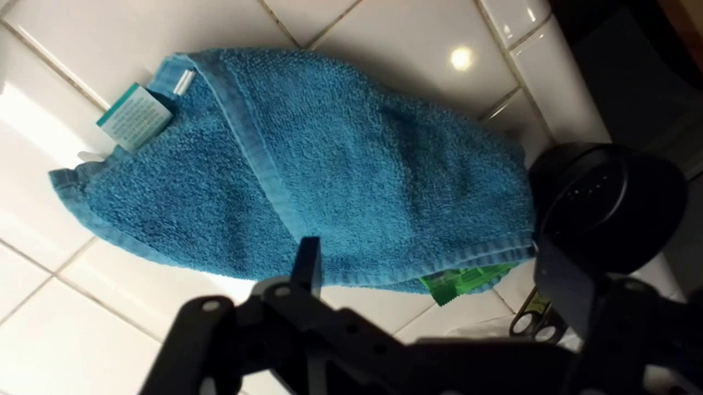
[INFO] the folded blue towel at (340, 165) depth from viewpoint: 235 mm
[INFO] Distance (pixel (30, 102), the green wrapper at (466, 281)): 284 mm
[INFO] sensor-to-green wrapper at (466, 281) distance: 270 mm
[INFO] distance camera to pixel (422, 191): 240 mm
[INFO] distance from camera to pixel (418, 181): 239 mm
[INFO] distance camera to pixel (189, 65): 215 mm
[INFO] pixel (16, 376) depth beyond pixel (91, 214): 74 mm
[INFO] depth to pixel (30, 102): 229 mm
